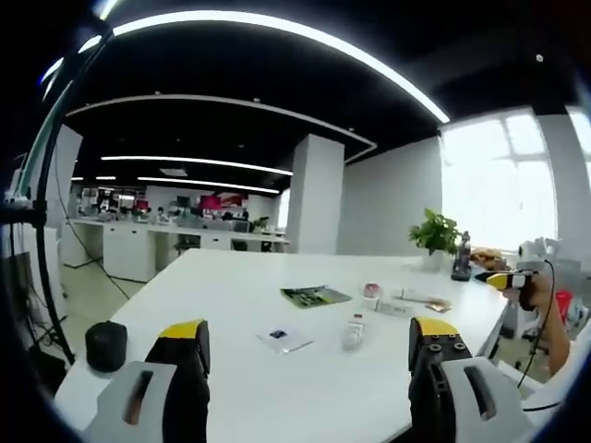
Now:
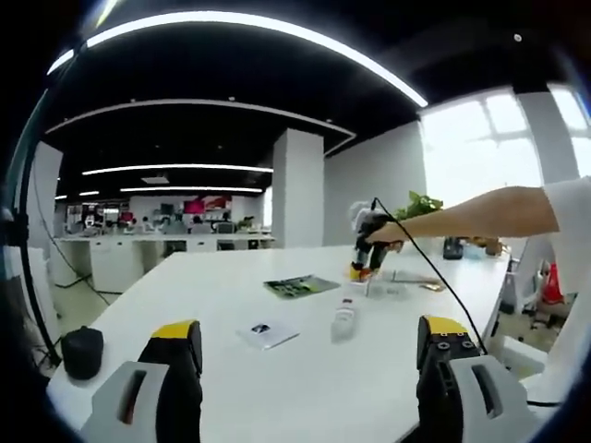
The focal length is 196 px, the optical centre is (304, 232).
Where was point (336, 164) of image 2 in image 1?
[355, 173]
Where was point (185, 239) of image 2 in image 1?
[199, 234]
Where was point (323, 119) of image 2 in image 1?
[345, 127]
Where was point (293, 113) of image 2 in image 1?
[315, 119]
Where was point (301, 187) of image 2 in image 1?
[319, 194]
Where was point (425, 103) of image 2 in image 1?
[446, 119]
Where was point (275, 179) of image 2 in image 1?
[294, 182]
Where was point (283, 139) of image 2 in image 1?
[305, 144]
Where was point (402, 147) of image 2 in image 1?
[421, 161]
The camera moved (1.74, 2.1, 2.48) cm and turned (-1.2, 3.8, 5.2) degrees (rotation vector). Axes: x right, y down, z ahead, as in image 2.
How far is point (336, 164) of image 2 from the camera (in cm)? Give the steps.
In image 1: (355, 173)
Lens distortion: small
With the camera's turn undone = (355, 173) rotated by (1.2, -3.8, -5.2) degrees = (336, 166)
Disparity in y = 166 - 164 = 2 px, too small to triangulate
Estimated depth ≈ 406.1 cm
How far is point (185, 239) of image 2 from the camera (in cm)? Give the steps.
In image 1: (199, 234)
Lens distortion: too large to triangulate
Estimated depth ≈ 210.5 cm
